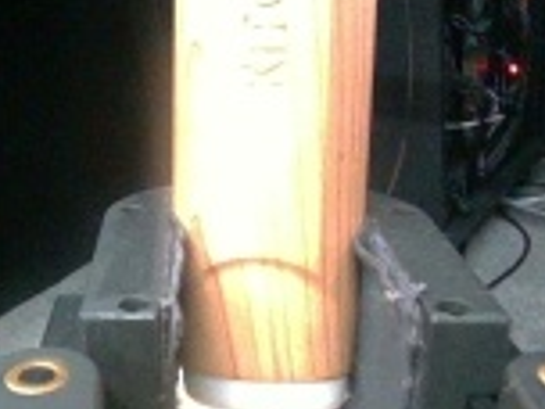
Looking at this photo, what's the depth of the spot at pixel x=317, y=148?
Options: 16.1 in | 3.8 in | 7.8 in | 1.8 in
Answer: 3.8 in
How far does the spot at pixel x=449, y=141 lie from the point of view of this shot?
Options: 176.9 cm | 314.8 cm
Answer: 176.9 cm
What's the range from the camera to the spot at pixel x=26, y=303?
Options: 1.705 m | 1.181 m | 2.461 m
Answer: 1.705 m
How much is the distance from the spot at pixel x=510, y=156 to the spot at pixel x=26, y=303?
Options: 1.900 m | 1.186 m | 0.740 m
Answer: 1.186 m
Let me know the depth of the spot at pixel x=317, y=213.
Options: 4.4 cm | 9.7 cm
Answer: 9.7 cm
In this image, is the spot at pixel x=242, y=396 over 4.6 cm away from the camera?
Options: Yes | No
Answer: Yes
